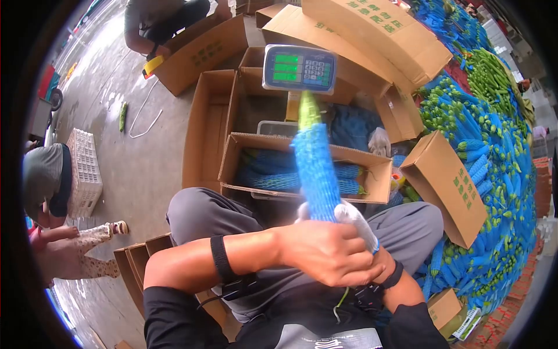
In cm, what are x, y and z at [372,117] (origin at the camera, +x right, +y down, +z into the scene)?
(42.0, -32.5, 85.5)

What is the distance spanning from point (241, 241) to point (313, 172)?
0.502 ft

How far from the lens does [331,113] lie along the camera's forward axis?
83.8 cm

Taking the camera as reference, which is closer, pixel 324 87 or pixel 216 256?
pixel 216 256

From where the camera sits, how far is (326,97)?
83.4 centimetres

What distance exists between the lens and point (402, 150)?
0.821 meters

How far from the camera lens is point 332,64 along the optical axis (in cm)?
49.5

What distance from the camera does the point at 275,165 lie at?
628mm

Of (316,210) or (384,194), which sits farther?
(384,194)

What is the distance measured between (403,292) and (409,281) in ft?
0.088

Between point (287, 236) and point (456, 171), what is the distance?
2.379ft

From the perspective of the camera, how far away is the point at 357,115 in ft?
2.786

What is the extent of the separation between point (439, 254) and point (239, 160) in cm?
106.2

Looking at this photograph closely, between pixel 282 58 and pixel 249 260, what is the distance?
1.844ft

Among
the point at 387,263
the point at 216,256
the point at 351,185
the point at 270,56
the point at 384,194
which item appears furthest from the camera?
the point at 351,185

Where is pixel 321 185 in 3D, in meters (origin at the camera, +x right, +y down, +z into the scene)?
(0.041, 0.012, 0.274)

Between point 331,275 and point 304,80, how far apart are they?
546 mm

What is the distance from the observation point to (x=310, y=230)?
0.738 feet

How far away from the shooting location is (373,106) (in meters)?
0.849

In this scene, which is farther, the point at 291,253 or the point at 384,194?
the point at 384,194

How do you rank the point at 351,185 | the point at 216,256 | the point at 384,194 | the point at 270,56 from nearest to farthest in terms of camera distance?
the point at 216,256 < the point at 270,56 < the point at 384,194 < the point at 351,185

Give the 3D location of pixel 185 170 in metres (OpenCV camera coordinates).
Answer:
(-0.407, -0.030, 0.573)

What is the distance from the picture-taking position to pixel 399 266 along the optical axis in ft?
0.945
